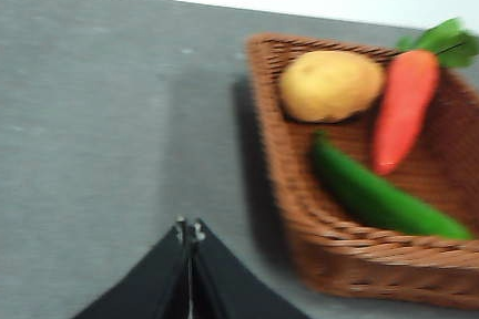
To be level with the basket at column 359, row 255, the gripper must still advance 0.09 m.
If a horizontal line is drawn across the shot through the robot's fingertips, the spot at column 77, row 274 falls below it.
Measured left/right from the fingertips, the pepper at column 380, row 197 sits 0.12 m right.
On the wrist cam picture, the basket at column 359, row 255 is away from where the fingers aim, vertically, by 0.06 m down.
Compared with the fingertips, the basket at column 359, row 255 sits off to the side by 0.08 m right.
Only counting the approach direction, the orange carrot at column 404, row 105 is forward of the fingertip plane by 0.28 m.
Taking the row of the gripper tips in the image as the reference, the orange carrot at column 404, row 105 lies above it.
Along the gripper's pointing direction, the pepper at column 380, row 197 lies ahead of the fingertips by 0.17 m.
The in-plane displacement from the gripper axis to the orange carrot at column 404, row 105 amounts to 0.17 m right and 0.05 m down.
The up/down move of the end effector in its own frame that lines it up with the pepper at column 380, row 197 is 0.07 m down.
